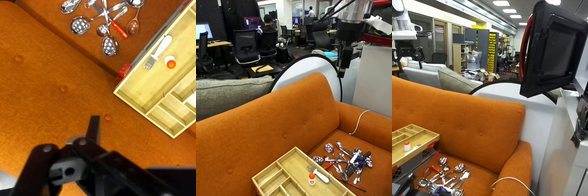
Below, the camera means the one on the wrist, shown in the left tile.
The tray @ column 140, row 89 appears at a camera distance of 0.746 meters.
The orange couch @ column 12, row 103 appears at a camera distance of 0.616 meters.
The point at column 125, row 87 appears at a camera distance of 0.754 meters.
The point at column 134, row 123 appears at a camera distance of 0.746 meters.
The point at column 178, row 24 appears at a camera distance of 0.605 meters.
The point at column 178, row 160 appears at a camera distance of 0.749 meters.
